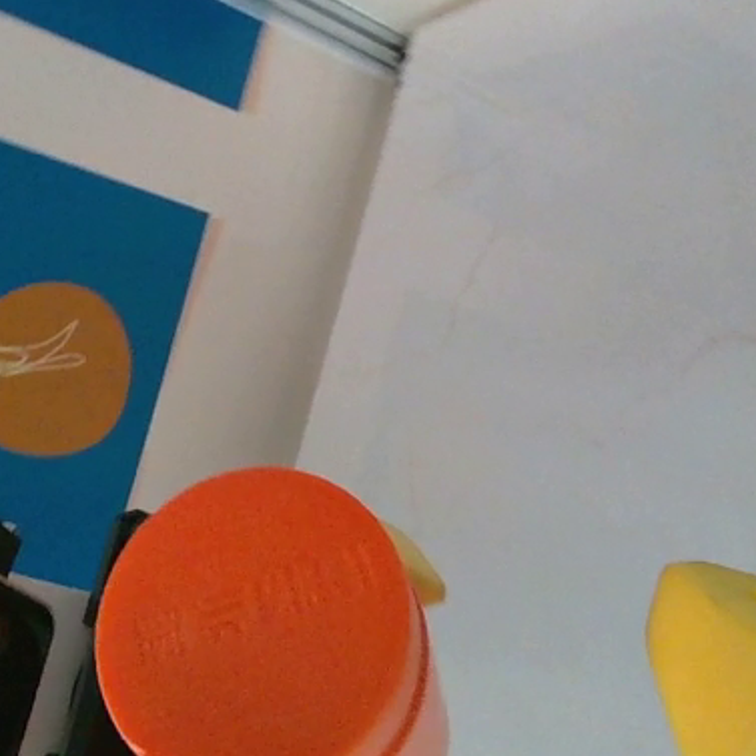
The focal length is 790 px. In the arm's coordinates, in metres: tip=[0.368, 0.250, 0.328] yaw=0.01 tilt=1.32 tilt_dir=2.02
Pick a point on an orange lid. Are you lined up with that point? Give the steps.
Orange lid: at (259, 644)
Spot straight below the gripper: right of the image
Error right in the image: about -0.026 m
Error up in the image: about 0.000 m
Image right, in the arm's axes = (cos(yaw), sin(yaw)) = (cos(0.01), sin(0.01)) = (1.000, 0.010)
Image up, in the arm's axes = (-sin(yaw), cos(yaw)) = (-0.010, 1.000)
Move = error right * image right + error up * image up = -0.026 * (1.000, 0.010) + 0.000 * (-0.010, 1.000) = (-0.026, 0.000) m
Target = tip + move = (0.368, 0.250) + (-0.026, 0.000) = (0.342, 0.250) m
Length of the move = sqrt((-0.026)^2 + 0.000^2) = 0.026 m
Lined up (within 0.02 m)? 0.026 >= 0.02, so no
